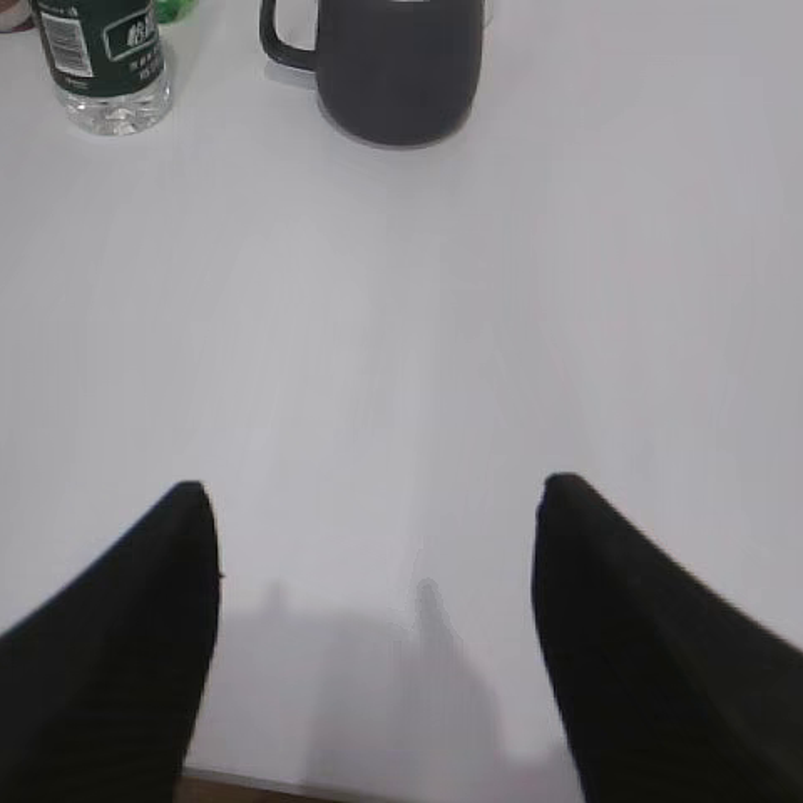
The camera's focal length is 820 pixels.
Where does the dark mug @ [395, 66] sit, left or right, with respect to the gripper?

Right

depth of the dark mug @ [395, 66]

0.400 metres

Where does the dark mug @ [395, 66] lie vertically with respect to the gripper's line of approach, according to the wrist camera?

0.043 metres up

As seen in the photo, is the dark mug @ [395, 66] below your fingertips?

No

